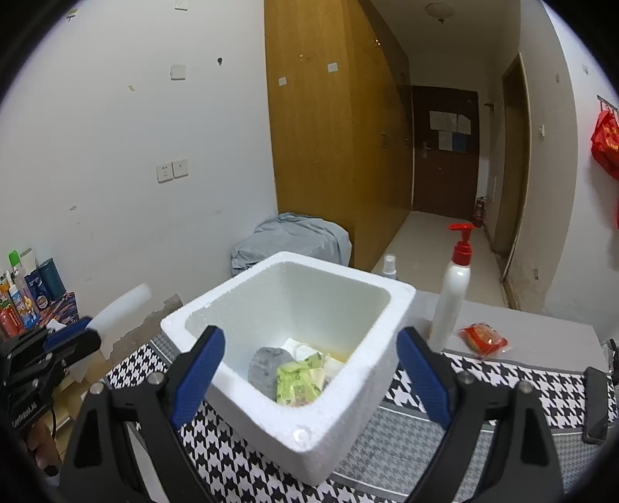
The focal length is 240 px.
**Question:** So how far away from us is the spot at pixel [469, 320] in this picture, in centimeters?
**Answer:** Around 36.3 centimeters

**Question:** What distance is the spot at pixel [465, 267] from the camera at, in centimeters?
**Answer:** Around 26.2 centimeters

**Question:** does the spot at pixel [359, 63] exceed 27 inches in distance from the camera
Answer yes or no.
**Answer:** Yes

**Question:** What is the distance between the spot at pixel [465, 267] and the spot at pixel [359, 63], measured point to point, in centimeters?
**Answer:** Around 152.8 centimeters

